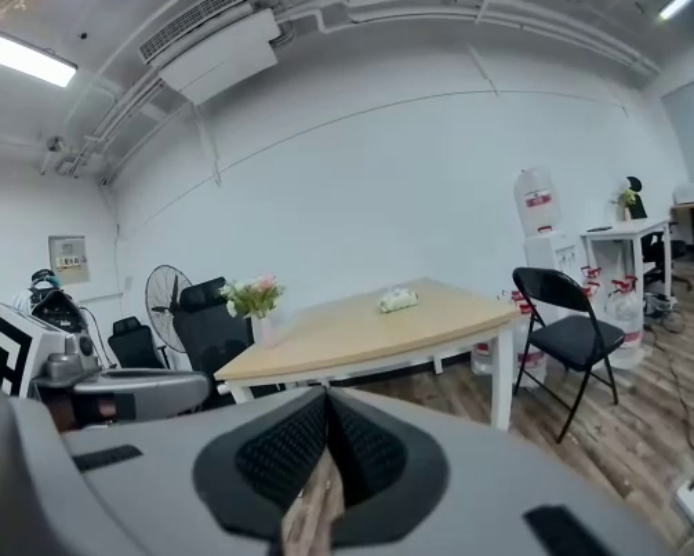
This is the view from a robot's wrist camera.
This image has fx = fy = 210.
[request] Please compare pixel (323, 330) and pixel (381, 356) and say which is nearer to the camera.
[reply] Pixel (381, 356)
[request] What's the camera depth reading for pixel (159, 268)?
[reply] ~1.3 m
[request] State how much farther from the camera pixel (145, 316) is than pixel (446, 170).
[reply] ~0.4 m
